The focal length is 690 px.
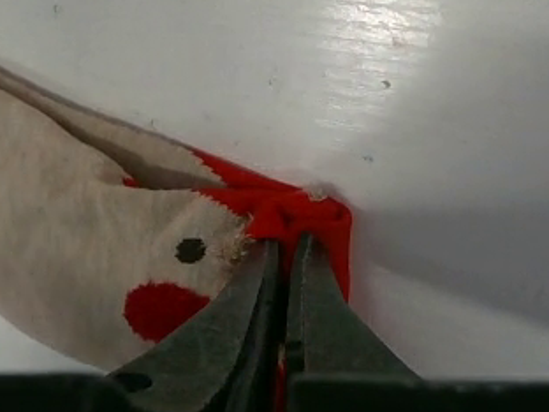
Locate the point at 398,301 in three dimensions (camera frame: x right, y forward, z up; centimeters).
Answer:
(2.8, 15.6, -2.2)

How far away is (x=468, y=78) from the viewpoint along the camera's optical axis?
4.83 inches

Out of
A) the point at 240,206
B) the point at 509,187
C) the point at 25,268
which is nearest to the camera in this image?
the point at 509,187

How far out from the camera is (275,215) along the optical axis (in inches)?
5.78

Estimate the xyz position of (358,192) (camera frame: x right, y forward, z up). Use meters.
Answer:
(0.018, 0.146, 0.003)

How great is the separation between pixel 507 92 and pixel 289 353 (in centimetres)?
6.4

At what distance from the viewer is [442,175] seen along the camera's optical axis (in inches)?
5.31

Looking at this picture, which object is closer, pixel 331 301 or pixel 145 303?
pixel 331 301

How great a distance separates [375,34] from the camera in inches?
4.97

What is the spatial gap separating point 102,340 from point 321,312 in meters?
0.106

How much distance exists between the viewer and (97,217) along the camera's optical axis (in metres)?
0.169

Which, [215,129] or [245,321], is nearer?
[245,321]

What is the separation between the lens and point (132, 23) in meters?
0.149

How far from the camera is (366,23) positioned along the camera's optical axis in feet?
0.413

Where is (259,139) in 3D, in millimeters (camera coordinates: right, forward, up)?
(-3, 150, 14)

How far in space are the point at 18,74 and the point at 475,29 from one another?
0.112 meters

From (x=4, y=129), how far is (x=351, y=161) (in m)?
0.090

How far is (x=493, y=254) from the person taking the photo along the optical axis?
0.455 feet

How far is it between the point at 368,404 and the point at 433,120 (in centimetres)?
10.3

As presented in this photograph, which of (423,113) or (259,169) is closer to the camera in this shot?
(423,113)

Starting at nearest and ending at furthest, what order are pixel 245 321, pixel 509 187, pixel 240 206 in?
1. pixel 245 321
2. pixel 509 187
3. pixel 240 206

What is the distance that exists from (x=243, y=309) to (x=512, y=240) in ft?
0.204

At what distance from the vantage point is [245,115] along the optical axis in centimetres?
14.8
